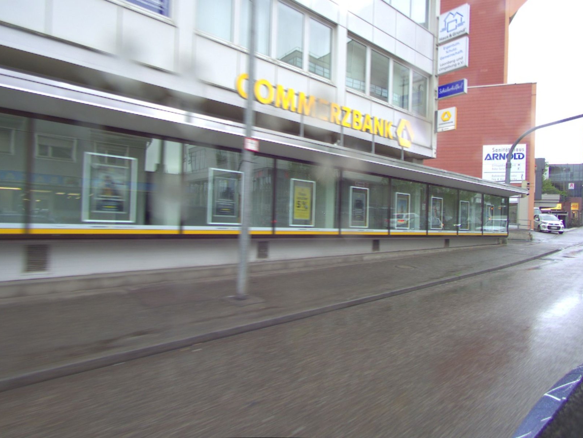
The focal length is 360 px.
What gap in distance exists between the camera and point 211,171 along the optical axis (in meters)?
9.21

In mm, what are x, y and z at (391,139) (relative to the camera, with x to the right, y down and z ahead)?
(3342, -2591, 12455)

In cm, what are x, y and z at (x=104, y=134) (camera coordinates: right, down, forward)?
(-357, -155, 665)

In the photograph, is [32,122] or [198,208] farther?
[198,208]

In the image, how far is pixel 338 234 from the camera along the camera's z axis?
1063 cm

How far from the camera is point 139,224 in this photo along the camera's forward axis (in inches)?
269

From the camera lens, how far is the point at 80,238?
6130mm

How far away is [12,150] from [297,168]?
725cm

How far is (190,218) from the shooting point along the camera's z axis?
8.82 meters

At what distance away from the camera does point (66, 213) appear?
276 inches

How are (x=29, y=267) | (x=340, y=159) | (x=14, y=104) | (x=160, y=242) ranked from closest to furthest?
(x=14, y=104) → (x=29, y=267) → (x=160, y=242) → (x=340, y=159)

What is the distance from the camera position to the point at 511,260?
488 inches

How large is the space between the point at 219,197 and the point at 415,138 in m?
8.39

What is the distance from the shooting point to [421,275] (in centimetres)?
900

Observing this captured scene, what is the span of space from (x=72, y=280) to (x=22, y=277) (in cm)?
81

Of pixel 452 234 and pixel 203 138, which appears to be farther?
pixel 452 234

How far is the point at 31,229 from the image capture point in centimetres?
566

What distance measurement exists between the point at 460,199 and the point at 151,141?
12962 millimetres

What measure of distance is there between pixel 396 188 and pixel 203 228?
941 cm

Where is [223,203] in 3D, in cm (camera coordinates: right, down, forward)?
(-159, -36, 841)

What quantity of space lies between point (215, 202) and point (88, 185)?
8.92 feet

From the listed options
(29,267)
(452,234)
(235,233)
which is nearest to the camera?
(29,267)

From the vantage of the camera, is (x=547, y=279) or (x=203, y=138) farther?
(x=547, y=279)
